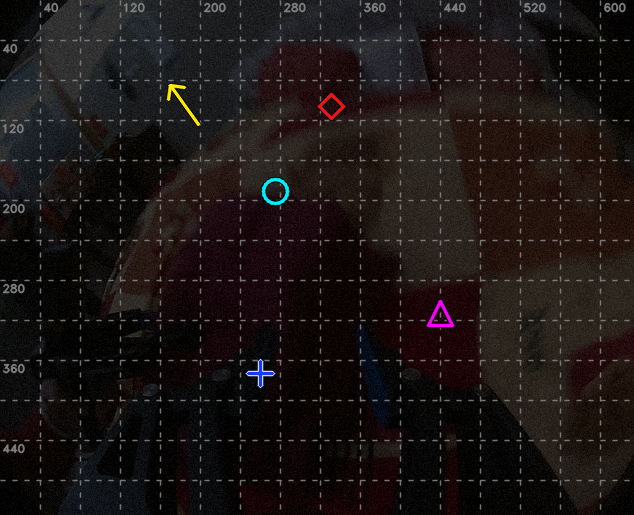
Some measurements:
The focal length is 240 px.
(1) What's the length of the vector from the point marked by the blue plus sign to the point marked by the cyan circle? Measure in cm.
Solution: 27.2
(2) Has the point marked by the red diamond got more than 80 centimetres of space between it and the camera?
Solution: no
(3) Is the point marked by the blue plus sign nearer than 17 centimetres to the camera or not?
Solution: yes
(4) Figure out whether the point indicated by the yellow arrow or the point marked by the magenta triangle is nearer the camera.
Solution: point marked by the magenta triangle
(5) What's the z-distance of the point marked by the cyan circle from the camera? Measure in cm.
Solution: 31.4
